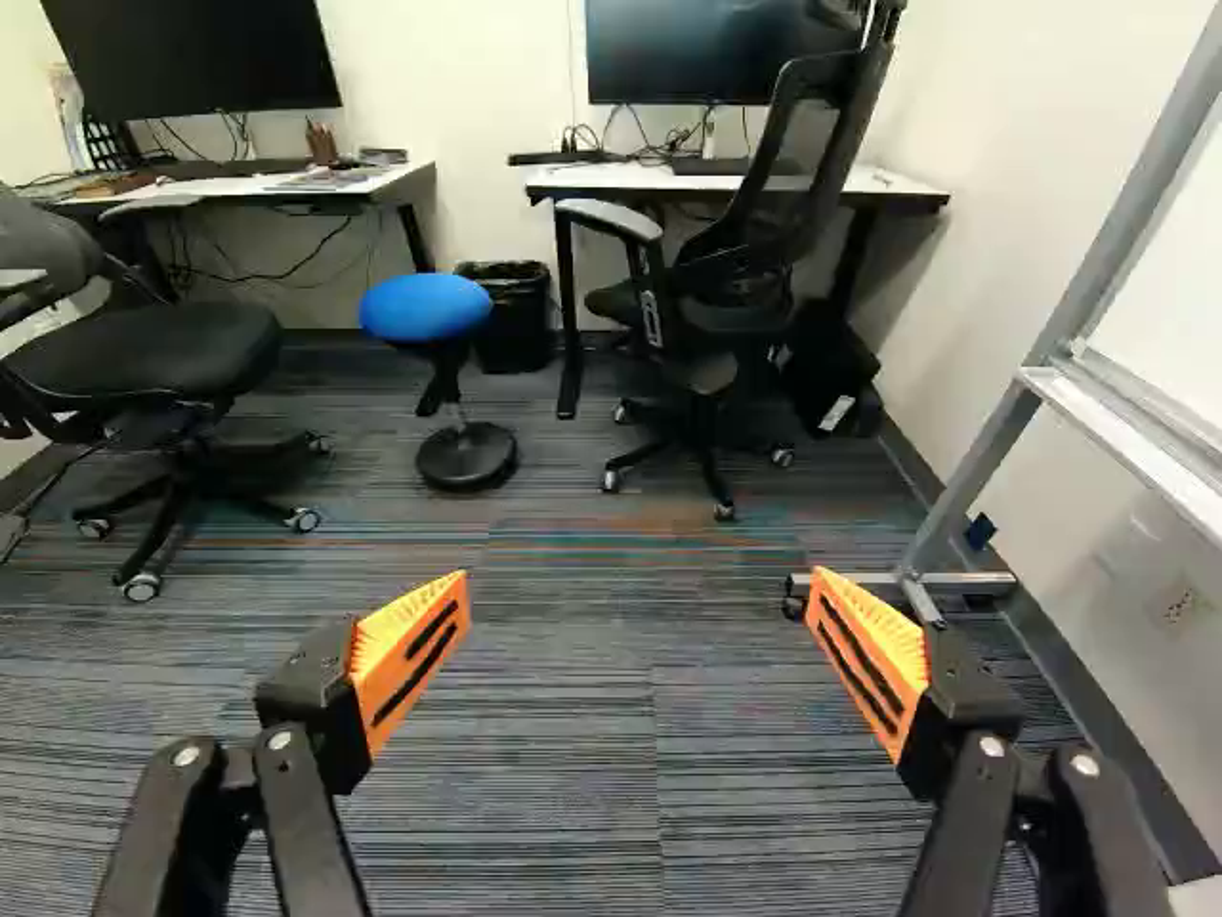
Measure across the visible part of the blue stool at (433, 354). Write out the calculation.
Physical size ≈ 60.9 cm
Opposite edges: (419, 273), (457, 490)
Size in pixels = √((457 - 419)² + (490 - 273)²) = 220 px
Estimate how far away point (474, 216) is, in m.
1.847
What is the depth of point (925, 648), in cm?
13.2
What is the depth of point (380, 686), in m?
0.130
